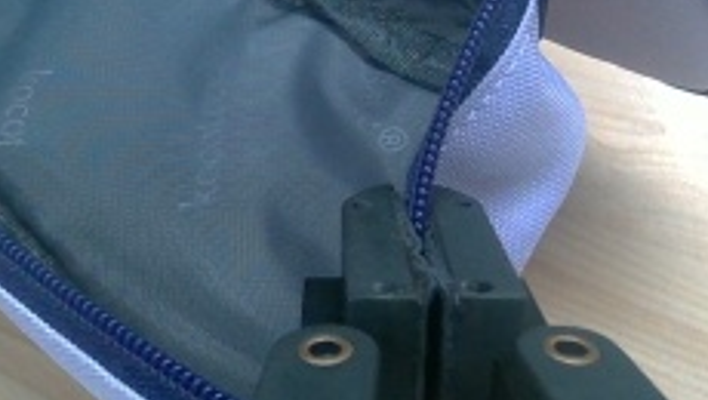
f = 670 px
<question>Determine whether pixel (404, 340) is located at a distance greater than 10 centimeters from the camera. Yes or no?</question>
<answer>no</answer>
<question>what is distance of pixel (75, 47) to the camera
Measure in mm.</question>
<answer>The depth is 173 millimeters.</answer>
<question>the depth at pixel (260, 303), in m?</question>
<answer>Roughly 0.116 meters.</answer>
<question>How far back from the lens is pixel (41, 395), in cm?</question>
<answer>Around 19.0 centimeters.</answer>
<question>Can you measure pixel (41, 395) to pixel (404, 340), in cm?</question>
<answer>Straight line: 15.2 centimeters.</answer>
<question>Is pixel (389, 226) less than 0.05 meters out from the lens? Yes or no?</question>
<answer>no</answer>
